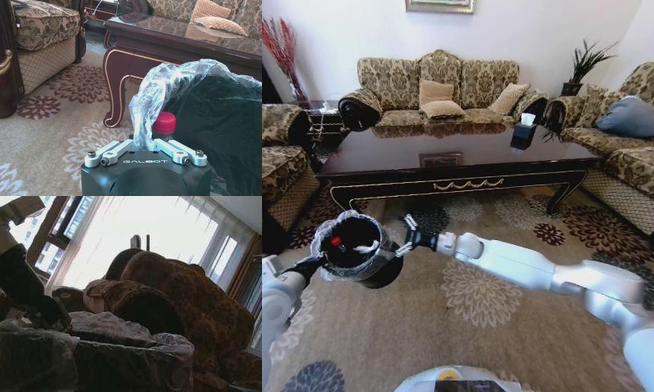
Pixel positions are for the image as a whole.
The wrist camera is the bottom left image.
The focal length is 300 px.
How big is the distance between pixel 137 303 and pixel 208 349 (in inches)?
31.49

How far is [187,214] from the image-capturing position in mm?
3852

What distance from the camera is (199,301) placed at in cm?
184.1

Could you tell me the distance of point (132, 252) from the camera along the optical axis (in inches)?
75.32

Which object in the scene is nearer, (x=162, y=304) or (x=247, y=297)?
(x=162, y=304)

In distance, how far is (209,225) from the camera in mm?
3929

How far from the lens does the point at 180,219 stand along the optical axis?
12.579 feet

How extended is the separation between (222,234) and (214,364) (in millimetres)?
2708

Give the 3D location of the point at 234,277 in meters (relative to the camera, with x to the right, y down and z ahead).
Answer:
(1.406, -0.227, 4.057)

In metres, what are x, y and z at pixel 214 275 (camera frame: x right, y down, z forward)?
(1.110, -0.251, 3.982)

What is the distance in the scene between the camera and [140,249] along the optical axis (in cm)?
189.2

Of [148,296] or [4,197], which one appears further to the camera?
[4,197]

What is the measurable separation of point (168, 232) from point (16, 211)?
3522mm

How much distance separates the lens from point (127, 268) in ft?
5.793

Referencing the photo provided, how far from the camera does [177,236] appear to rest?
12.581 feet

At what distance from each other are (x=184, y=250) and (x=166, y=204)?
604 millimetres

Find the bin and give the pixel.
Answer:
(92,365)

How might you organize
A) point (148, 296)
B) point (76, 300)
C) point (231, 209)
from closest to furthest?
point (148, 296) < point (76, 300) < point (231, 209)
